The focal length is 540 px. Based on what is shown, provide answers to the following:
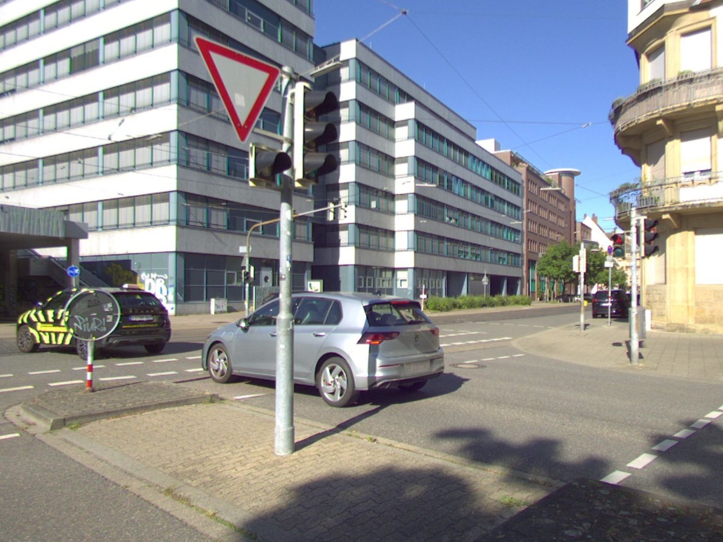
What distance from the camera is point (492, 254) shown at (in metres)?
75.7

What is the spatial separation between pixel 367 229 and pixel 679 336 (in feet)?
121

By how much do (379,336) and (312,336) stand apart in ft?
3.25

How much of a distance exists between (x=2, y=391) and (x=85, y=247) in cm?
3476

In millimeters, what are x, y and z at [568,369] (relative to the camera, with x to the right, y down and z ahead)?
(4300, 1977, 10818)

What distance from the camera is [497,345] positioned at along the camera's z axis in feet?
51.0

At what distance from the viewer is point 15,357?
13.1 metres

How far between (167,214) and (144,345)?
25.2 meters

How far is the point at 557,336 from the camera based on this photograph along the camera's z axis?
18.8 m

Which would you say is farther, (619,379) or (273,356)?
(619,379)

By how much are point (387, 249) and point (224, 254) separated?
2076 cm

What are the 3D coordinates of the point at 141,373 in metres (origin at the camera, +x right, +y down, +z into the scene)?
(-4.01, 1.83, 10.24)

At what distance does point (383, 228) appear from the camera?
5429cm

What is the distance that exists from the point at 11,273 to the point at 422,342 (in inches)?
1566

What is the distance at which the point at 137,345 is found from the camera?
473 inches

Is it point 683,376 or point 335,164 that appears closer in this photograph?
point 335,164

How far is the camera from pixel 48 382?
920 cm

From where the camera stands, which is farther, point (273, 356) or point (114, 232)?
point (114, 232)

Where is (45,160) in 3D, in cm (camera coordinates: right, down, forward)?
(-2412, -817, 4367)

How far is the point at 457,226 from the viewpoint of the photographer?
2553 inches

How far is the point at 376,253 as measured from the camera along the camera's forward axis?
53063 mm

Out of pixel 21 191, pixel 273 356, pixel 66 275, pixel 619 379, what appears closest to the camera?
pixel 273 356

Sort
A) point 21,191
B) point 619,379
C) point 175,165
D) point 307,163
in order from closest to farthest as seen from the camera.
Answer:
point 307,163 → point 619,379 → point 175,165 → point 21,191
